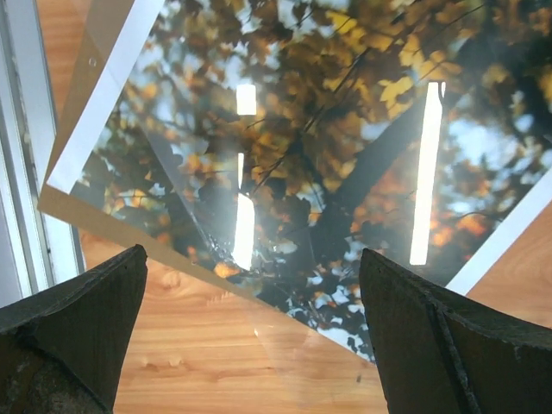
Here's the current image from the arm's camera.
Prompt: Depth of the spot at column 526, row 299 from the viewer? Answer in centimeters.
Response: About 28.5 cm

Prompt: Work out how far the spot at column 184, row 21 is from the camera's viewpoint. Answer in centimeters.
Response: About 22.7 cm

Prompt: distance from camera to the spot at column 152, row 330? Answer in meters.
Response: About 0.295 m

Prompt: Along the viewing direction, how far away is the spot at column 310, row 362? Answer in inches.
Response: About 11.8 in

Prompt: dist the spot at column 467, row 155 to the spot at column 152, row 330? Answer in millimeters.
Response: About 266 mm

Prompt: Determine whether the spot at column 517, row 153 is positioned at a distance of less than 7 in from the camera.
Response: No

